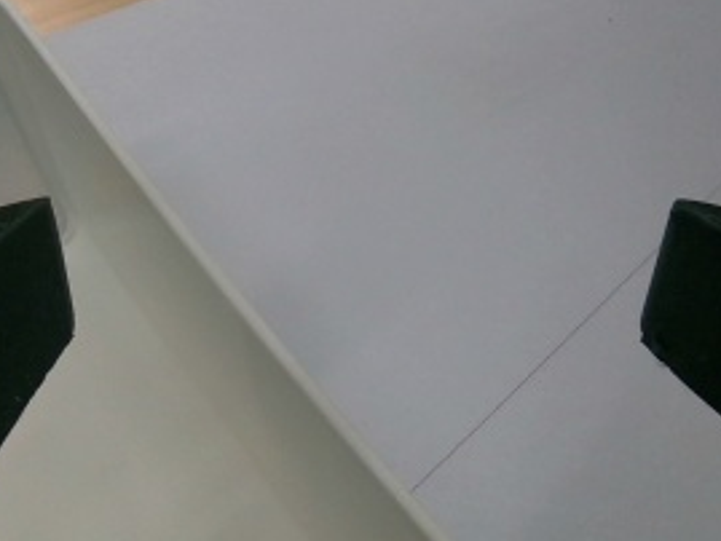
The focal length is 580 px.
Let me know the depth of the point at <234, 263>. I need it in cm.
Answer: about 25.2 centimeters
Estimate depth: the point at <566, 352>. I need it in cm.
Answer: about 25.9 centimeters
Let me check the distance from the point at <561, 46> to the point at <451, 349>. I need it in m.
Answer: about 0.240 meters
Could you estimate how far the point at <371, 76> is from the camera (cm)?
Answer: about 33.6 centimeters
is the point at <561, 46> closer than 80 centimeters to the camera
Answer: yes
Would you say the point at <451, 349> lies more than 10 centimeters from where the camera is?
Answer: yes
